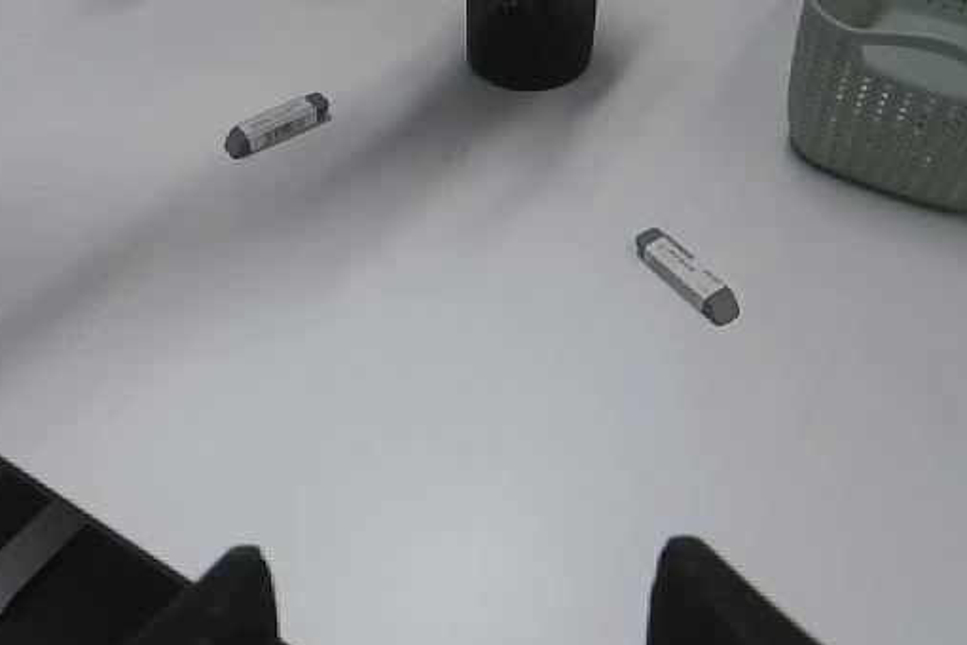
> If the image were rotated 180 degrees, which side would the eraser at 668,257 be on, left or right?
left
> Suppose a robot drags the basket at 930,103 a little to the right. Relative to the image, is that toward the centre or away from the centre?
away from the centre
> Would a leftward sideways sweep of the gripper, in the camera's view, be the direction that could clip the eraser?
no
